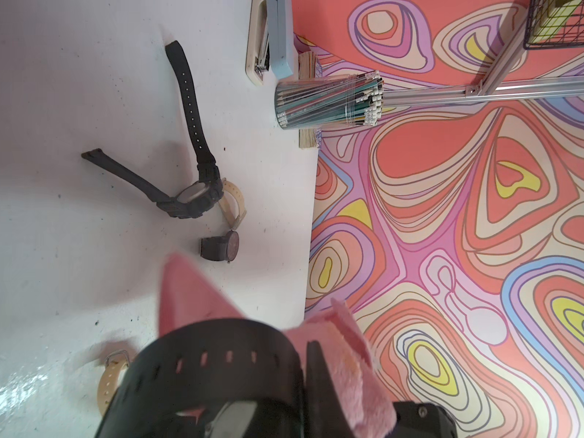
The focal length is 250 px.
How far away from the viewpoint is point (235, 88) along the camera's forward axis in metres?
0.350

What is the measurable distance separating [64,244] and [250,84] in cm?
31.4

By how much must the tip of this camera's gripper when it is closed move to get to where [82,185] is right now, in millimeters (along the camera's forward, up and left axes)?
(87, 73, 157)

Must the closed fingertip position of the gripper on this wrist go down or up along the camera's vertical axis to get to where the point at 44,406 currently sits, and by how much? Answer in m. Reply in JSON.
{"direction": "down", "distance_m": 0.072}

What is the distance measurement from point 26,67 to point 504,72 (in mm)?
810

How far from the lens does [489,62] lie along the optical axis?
1.924 feet

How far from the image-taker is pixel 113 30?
0.194 metres

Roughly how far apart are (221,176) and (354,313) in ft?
1.976

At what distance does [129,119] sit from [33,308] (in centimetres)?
14.7

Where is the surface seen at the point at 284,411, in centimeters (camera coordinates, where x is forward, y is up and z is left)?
(6.5, -4.8, 0.2)

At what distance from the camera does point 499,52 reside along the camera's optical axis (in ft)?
1.812

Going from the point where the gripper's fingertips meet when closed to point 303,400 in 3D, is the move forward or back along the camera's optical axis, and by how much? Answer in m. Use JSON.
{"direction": "back", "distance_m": 0.022}

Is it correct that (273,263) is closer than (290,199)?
Yes

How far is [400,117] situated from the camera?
746 mm

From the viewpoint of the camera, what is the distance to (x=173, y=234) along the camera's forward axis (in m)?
0.265

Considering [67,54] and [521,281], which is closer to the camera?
[67,54]

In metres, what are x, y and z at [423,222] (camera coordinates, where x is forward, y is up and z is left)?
(0.699, -0.010, -0.378)

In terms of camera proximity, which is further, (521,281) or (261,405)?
(521,281)

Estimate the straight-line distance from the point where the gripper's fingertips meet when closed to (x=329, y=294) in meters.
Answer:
0.720

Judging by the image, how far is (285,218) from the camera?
1.837ft

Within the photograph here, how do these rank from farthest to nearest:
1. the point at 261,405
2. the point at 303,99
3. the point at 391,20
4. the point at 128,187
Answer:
the point at 391,20, the point at 303,99, the point at 128,187, the point at 261,405

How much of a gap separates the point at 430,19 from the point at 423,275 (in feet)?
1.877

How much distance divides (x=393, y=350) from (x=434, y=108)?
67.0 centimetres

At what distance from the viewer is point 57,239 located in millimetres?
172

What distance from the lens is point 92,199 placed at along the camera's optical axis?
0.623 feet

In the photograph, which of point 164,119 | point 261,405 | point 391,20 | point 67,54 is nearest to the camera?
point 261,405

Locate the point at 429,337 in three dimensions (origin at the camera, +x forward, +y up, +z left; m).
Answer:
(0.673, -0.306, -0.378)
